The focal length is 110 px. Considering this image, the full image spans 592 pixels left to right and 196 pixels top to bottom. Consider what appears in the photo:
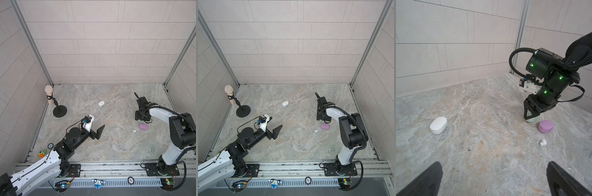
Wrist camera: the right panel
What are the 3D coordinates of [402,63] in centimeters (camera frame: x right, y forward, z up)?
(-38.3, 46.7, 13.7)

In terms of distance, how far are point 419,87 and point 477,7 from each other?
1.544 ft

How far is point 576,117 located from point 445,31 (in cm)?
71.4

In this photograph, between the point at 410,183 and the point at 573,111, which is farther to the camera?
the point at 573,111

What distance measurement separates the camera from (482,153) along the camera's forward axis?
0.30m

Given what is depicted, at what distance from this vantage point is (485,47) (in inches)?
27.19

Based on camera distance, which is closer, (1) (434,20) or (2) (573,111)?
(1) (434,20)

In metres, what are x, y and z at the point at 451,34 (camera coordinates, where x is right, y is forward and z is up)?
(-0.204, 0.538, 0.285)

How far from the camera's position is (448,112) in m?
0.42

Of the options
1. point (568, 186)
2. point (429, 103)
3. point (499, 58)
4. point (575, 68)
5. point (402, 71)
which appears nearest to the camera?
point (568, 186)

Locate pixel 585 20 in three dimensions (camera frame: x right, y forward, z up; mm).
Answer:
(438, 531, 345)

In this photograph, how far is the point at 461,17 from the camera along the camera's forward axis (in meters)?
0.53

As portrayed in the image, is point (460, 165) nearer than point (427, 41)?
Yes

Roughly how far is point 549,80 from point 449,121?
35.0 cm

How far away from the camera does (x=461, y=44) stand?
589 millimetres

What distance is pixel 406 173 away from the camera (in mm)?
246

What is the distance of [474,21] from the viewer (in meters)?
0.58

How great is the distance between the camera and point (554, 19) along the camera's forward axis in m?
0.63

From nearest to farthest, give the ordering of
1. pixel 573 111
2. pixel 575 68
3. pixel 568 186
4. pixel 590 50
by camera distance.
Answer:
pixel 568 186
pixel 590 50
pixel 575 68
pixel 573 111

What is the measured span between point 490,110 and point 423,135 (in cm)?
24.8

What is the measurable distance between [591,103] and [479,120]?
2.049 ft

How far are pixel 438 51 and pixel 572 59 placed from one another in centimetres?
54.3

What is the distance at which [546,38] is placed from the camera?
2.244ft
